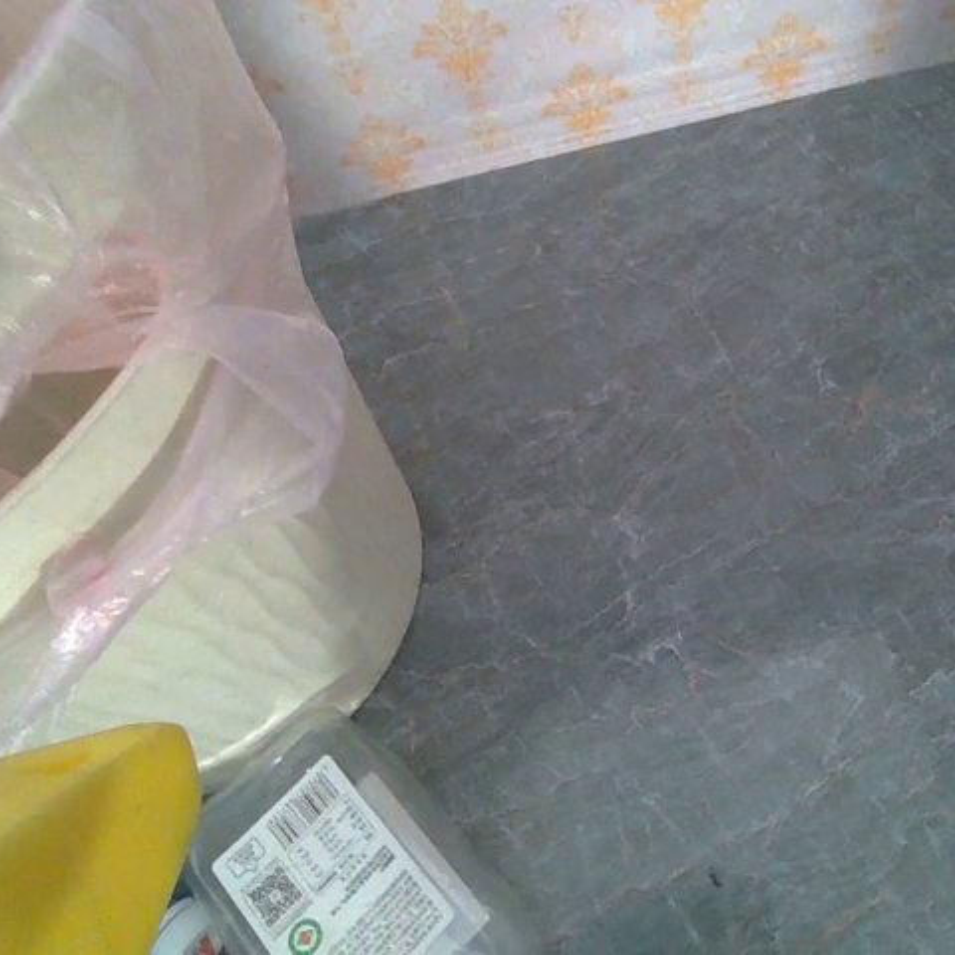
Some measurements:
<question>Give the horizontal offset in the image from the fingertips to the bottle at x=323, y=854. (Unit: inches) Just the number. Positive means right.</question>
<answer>-4.0</answer>
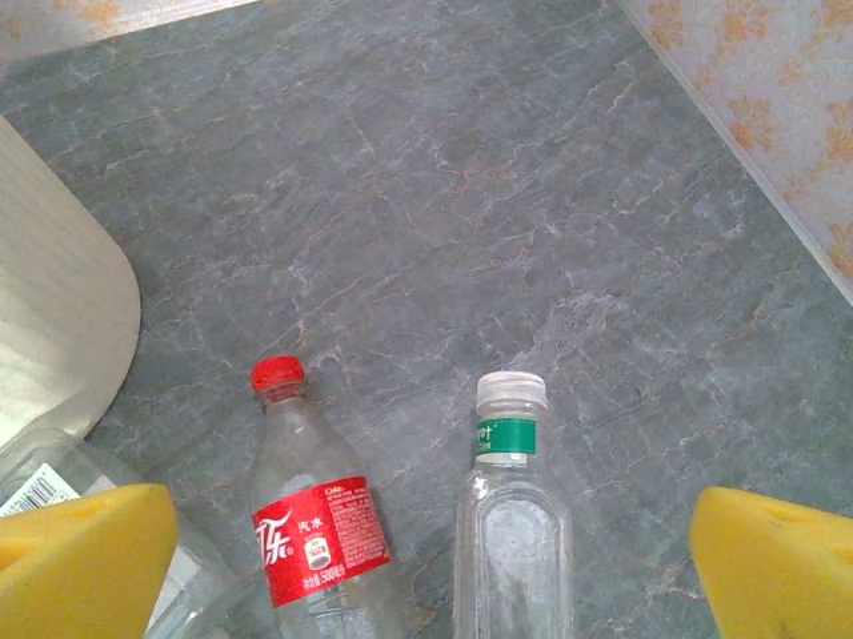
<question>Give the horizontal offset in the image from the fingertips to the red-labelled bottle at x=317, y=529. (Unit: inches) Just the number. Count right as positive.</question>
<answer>-2.2</answer>
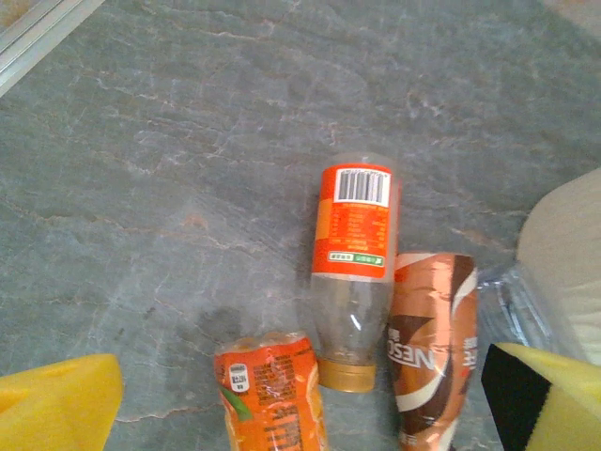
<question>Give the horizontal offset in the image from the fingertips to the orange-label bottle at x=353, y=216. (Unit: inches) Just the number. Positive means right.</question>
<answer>+1.4</answer>
